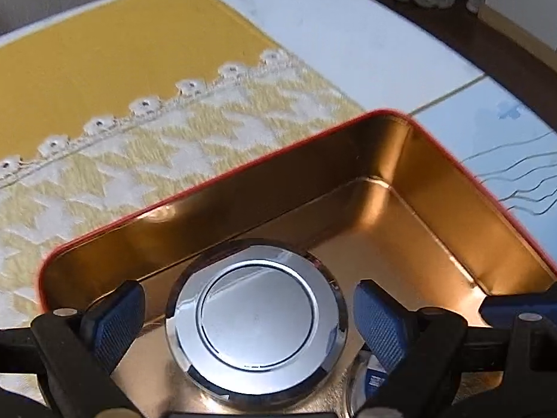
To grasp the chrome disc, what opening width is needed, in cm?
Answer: 7.3 cm.
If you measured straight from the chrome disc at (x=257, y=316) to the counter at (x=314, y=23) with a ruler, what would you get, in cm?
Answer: 28.2 cm.
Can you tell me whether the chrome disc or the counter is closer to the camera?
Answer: The chrome disc.
